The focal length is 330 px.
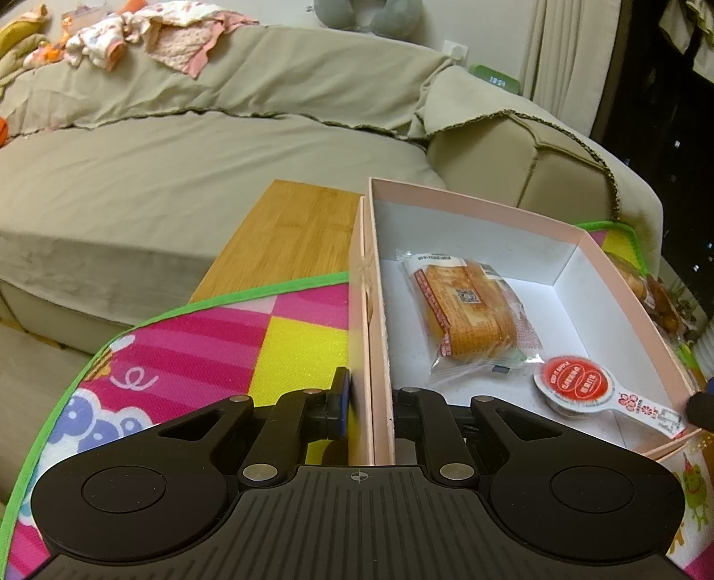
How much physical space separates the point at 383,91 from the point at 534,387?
2.673 ft

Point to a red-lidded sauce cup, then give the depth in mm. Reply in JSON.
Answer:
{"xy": [576, 384], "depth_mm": 165}

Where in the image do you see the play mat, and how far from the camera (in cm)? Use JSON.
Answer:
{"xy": [223, 339], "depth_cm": 17.1}

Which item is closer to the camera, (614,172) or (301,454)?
(301,454)

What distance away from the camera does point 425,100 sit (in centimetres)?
70.6

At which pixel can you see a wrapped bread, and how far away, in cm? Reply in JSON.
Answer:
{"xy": [469, 317], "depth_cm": 17.6}

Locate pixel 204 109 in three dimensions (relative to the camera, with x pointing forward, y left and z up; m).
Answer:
(0.757, 0.431, 0.516)

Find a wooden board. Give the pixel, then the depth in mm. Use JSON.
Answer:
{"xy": [290, 232], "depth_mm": 277}

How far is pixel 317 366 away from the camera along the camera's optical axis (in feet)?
0.566

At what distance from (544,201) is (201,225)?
1.401 feet

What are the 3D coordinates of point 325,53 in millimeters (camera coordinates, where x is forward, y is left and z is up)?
(695, 85, 622)

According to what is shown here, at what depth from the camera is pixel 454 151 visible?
1.862ft

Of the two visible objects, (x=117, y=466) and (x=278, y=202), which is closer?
(x=117, y=466)

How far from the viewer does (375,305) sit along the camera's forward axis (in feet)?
0.399

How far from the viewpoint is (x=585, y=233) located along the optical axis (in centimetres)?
21.7

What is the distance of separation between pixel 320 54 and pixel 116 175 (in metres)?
0.582

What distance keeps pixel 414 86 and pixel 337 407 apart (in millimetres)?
873

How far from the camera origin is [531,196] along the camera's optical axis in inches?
13.18

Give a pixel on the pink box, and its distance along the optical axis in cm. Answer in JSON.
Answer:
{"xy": [625, 304], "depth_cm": 17.3}

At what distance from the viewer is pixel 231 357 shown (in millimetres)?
163

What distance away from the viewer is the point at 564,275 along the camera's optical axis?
237 millimetres

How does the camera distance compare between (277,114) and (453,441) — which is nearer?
(453,441)
